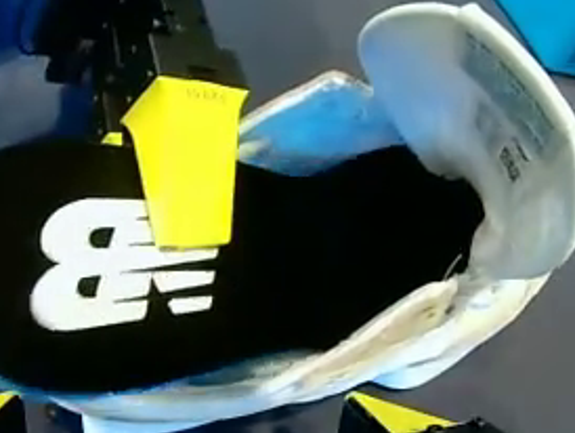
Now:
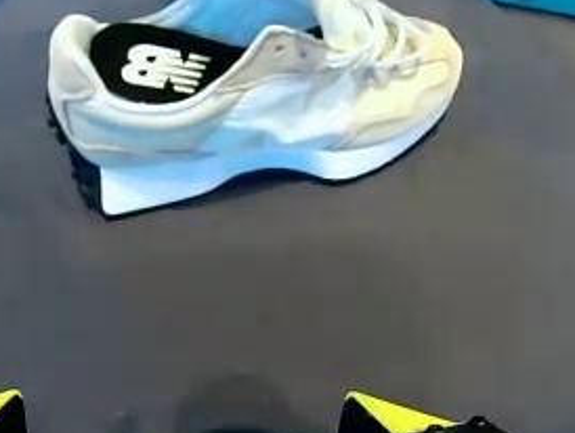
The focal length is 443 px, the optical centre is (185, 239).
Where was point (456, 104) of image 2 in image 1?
hidden
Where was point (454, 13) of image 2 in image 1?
hidden
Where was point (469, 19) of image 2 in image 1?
hidden
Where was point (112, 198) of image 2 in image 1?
out of view
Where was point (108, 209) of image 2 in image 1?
out of view
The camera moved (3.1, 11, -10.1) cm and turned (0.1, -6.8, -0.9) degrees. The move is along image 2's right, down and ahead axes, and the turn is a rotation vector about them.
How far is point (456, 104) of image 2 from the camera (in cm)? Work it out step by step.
In image 1: hidden, so can't triangulate
Depth by eye ~ 30.0 cm
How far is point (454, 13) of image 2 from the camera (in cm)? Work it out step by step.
In image 1: hidden, so can't triangulate
Depth by eye ~ 34.3 cm
